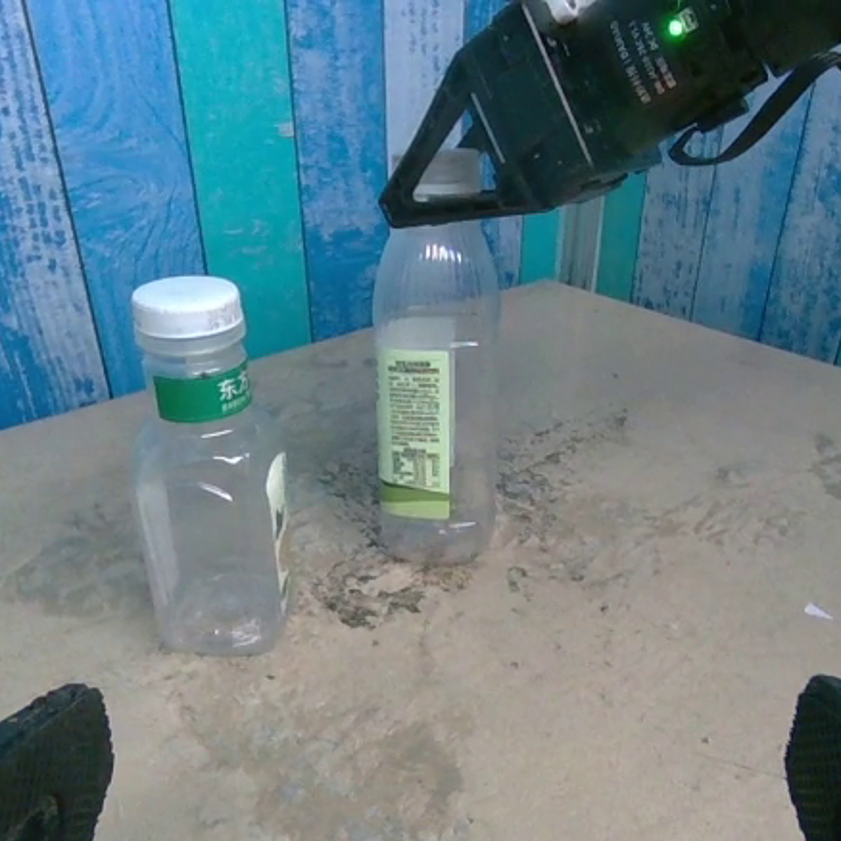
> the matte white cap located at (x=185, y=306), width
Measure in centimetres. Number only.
4
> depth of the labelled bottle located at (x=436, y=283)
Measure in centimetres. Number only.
33
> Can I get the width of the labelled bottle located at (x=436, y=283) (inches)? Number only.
2
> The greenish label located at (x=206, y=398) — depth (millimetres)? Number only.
285
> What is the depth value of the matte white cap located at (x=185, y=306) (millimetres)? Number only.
268
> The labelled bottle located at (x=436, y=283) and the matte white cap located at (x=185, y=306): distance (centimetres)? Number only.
11
